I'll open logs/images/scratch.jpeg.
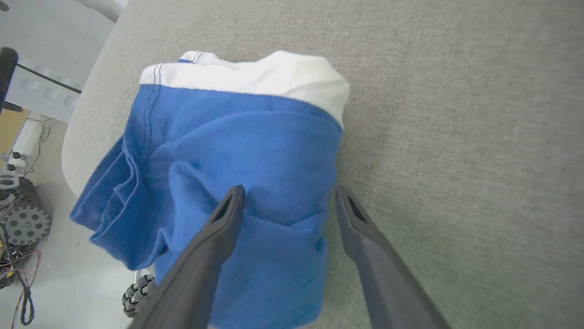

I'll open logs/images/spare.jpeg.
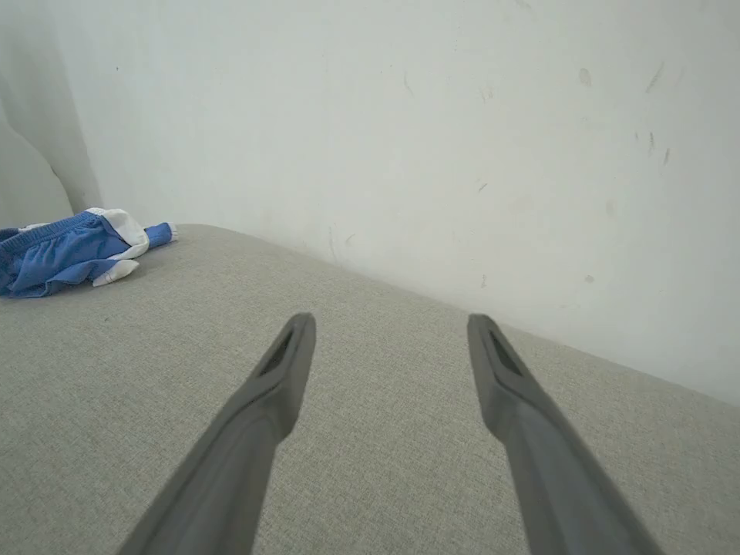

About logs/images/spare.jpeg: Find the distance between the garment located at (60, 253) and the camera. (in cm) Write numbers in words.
Forty-one centimetres.
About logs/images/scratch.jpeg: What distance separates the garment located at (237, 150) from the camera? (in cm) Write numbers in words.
Twelve centimetres.
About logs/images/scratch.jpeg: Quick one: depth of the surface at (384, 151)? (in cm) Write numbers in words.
Twelve centimetres.
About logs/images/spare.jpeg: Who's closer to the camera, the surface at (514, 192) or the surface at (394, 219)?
The surface at (514, 192).
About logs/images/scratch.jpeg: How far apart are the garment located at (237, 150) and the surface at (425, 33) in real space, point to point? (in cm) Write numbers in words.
Thirteen centimetres.
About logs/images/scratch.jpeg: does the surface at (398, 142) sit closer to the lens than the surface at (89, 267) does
Yes.
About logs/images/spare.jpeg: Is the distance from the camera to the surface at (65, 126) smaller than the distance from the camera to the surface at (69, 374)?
No.
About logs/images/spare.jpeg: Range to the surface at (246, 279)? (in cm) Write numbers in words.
Forty-six centimetres.
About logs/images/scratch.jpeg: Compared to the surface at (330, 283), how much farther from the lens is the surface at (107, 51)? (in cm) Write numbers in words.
Thirty centimetres.
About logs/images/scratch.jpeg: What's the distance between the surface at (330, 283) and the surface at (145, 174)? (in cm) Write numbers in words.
Fifteen centimetres.
